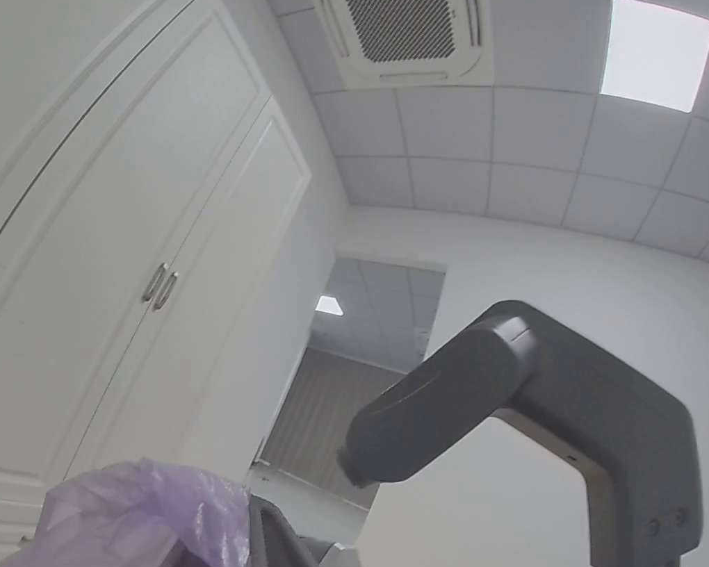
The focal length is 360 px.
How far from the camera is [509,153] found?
2.392 meters

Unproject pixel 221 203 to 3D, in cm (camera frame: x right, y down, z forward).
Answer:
(-36.5, -23.2, 96.1)

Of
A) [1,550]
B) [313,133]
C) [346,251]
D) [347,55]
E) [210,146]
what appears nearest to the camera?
[1,550]

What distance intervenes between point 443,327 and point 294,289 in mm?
1108

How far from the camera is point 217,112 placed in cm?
88.2

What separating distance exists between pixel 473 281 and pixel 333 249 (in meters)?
1.174

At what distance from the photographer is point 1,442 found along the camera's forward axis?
1.386ft

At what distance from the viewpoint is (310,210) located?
266.6 centimetres

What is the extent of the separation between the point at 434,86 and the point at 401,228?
1.256 meters

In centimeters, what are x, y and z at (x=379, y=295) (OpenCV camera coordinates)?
(33.0, 15.4, 478.4)

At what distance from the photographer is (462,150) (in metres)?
2.489

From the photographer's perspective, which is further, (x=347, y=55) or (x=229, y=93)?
(x=347, y=55)

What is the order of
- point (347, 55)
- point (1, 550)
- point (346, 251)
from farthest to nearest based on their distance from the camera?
point (346, 251)
point (347, 55)
point (1, 550)

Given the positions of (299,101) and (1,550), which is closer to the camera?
(1,550)

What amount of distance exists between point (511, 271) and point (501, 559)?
1.910 metres

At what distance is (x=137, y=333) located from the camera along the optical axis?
74.0cm

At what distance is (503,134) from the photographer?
2.272 m

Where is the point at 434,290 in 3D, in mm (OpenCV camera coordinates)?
(906, 68, 4219)

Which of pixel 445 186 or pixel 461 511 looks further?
pixel 445 186

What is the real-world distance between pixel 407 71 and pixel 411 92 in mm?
169

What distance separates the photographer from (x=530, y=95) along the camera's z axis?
6.484 ft

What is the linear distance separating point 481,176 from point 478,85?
752mm

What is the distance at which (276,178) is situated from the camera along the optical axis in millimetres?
1200
